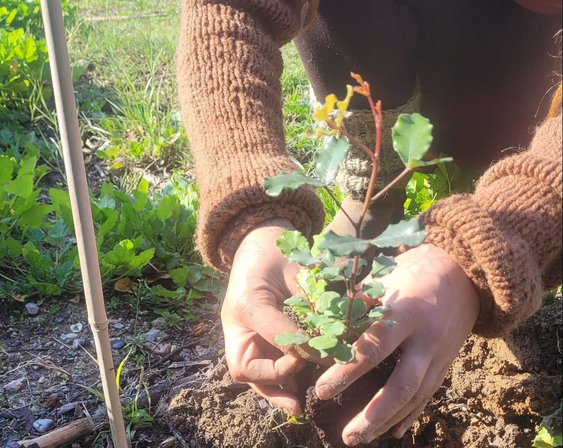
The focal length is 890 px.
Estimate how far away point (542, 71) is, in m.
0.996
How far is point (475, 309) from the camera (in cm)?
72.9
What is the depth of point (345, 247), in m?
0.617
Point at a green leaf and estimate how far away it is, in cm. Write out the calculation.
Location: (289, 183)
Edges: (264, 185), (323, 182)
Span in the image = √((323 − 264)² + (185 − 182)²) = 59 px
True span ≈ 4.2 cm
Distance from the camera = focal length × true span / span in the image = 890 × 4.2 / 59 = 63.4 cm
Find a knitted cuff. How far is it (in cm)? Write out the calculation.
Location: (487, 262)
Edges: (444, 199), (524, 318)
Span in the image = √((524 − 444)² + (318 − 199)²) = 143 px
True span ≈ 11.3 cm
Distance from the camera = focal length × true span / span in the image = 890 × 11.3 / 143 = 70.3 cm
